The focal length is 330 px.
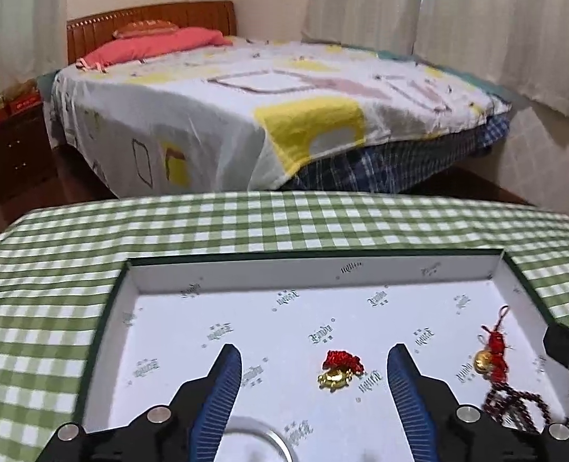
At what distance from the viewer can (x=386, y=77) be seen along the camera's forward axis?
2.993 feet

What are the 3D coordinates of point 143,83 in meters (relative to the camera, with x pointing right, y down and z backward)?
(-0.326, -0.344, -0.640)

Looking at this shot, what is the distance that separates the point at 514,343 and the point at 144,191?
0.805 meters

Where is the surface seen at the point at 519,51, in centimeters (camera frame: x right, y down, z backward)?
(102.4, -87.3, -102.3)

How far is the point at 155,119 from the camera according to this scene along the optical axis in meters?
0.591

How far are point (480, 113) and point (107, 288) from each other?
1.270 meters

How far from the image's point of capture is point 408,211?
1.289ft

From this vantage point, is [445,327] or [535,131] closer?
[445,327]

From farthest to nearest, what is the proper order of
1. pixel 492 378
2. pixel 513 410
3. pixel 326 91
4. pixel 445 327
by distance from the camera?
1. pixel 326 91
2. pixel 445 327
3. pixel 492 378
4. pixel 513 410

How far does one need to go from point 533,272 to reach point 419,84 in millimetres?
886

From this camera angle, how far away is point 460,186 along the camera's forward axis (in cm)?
147.7

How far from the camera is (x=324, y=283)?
0.833 feet

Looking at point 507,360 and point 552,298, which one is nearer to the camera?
point 507,360

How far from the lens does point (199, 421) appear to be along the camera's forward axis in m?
0.072

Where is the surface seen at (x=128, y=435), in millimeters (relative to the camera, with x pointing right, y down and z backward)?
(-41, 49, -62)

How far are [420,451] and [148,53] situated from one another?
198.4 centimetres

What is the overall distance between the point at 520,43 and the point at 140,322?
168.5cm

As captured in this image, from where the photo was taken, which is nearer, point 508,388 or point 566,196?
point 508,388

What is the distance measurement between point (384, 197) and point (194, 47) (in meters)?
1.819

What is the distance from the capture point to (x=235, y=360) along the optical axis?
109 mm

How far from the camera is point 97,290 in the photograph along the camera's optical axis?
0.838 feet

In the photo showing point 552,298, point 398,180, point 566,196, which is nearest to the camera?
point 552,298

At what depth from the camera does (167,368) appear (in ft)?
0.631
